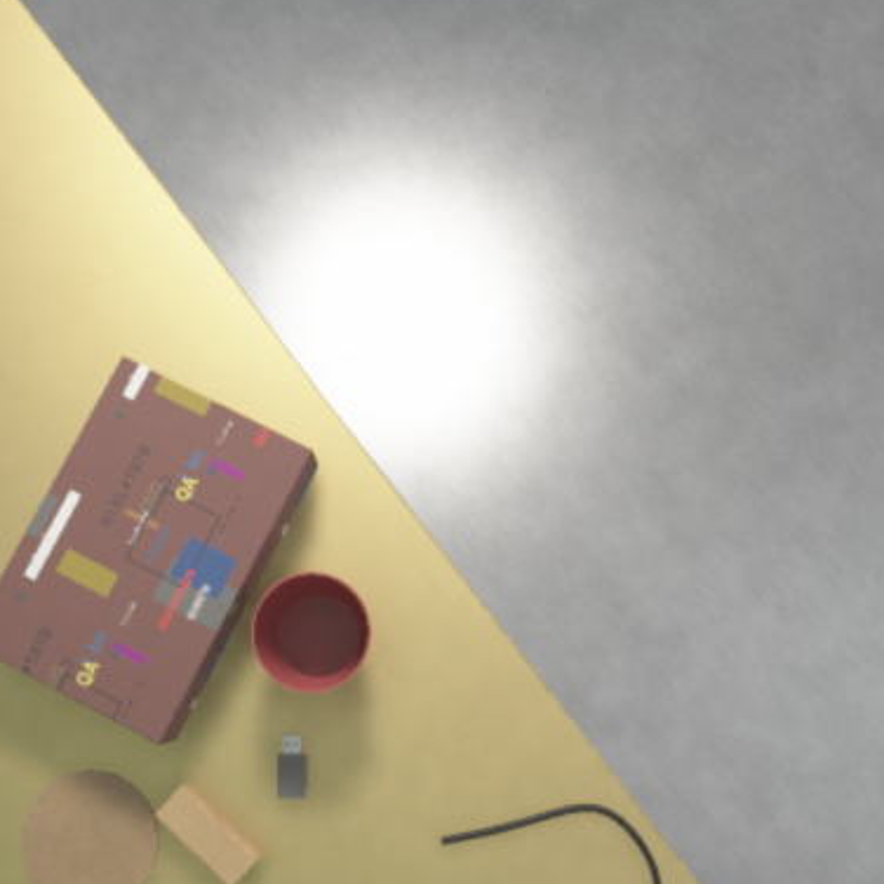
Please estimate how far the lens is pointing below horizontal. approx. 79 degrees
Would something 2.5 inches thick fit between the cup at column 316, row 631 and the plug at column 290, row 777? no
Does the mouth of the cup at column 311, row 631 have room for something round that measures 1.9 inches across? yes
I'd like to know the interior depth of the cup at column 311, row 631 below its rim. approx. 2.8 inches
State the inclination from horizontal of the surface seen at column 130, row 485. approx. 0 degrees
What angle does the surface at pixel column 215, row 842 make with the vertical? approx. 89 degrees
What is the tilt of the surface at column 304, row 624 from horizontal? approx. 0 degrees
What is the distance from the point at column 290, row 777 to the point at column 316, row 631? approx. 3.9 inches
